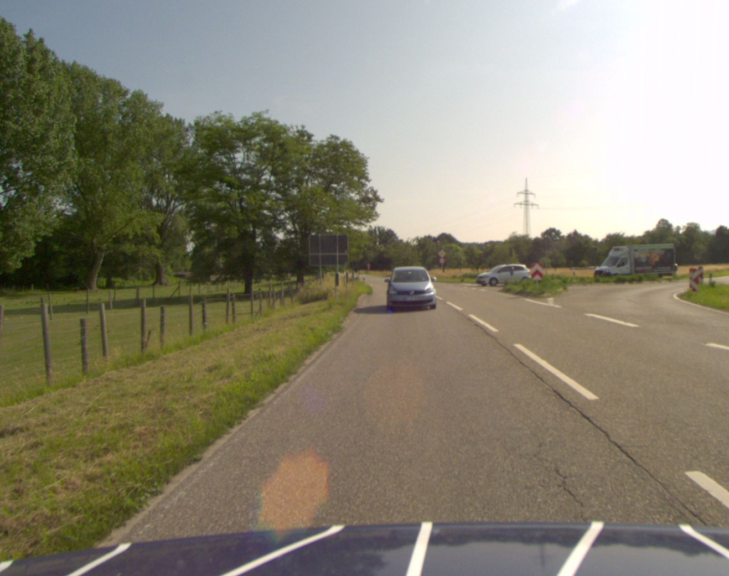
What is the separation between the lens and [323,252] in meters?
32.5

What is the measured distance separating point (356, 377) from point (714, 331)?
855cm

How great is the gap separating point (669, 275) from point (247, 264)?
38966 mm

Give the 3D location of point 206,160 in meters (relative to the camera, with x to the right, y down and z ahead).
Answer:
(-15.75, -13.18, 54.00)

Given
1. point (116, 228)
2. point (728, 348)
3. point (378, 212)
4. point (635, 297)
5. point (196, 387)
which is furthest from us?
point (116, 228)

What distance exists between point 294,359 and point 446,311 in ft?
30.8

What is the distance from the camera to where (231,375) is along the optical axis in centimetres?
798

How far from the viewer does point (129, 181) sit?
258ft

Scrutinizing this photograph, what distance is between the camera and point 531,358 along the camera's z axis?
8.27 m

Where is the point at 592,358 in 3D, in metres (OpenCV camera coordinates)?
(3.86, 1.19, 8.07)

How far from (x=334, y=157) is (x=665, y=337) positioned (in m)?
45.5

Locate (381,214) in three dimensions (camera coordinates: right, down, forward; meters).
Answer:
(2.46, -8.91, 61.02)

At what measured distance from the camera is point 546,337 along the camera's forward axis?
34.5 feet

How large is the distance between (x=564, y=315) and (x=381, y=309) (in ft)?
25.1

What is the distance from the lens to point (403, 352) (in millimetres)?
9883

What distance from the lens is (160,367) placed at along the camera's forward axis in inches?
471

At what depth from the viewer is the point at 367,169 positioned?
197 feet

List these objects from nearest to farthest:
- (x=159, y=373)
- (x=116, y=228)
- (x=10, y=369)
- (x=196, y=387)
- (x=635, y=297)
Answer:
1. (x=196, y=387)
2. (x=159, y=373)
3. (x=10, y=369)
4. (x=635, y=297)
5. (x=116, y=228)

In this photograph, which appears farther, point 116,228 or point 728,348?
point 116,228

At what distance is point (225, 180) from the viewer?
45.4 metres

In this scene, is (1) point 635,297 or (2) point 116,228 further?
(2) point 116,228

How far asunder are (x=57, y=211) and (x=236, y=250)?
29.3 m

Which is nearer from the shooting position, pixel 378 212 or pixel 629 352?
pixel 629 352
